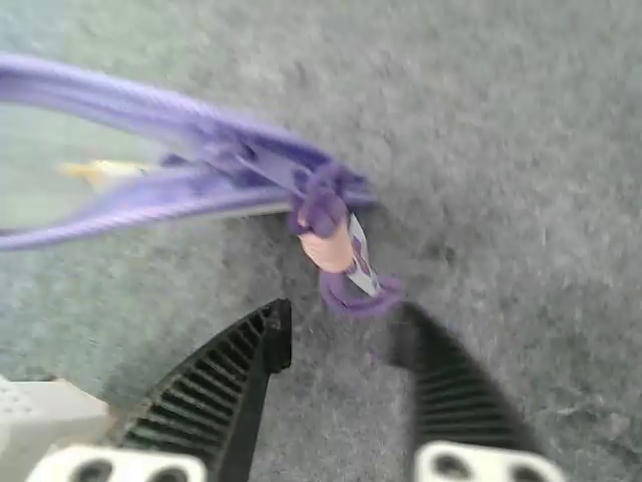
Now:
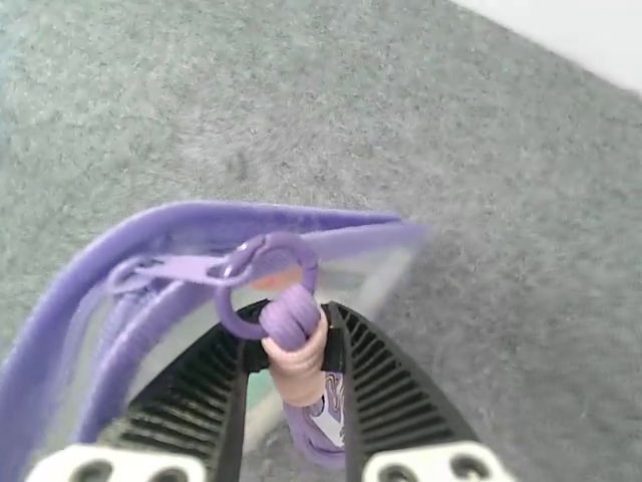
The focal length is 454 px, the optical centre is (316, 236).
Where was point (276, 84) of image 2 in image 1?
out of view
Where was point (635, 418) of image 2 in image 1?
out of view
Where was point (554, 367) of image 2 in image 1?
out of view
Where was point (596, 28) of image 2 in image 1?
out of view
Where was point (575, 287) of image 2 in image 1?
out of view
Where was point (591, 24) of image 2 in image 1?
out of view
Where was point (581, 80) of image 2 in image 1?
out of view
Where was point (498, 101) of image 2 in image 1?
out of view
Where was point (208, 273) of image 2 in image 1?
moved
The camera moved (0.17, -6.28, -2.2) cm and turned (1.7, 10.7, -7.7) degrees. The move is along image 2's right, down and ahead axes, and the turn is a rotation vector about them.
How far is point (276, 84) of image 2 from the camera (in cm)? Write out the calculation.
In image 1: out of view, so can't triangulate
Depth ≈ 38.5 cm
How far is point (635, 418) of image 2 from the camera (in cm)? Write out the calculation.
In image 1: out of view, so can't triangulate
Depth ≈ 29.4 cm
